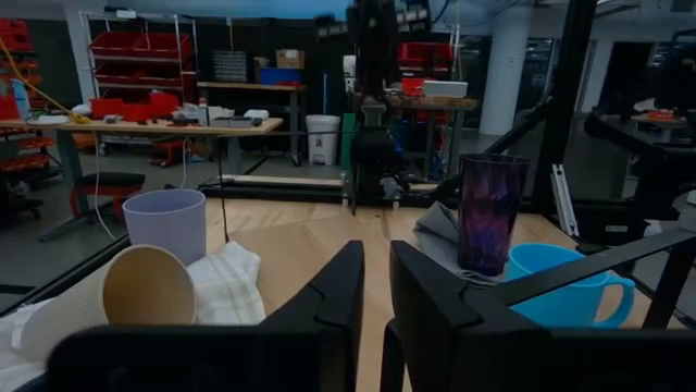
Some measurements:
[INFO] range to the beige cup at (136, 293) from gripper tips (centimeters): 26.5
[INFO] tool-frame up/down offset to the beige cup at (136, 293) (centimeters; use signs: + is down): 11.6
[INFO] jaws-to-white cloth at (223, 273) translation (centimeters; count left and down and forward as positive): 13.7, 13.3, 20.6
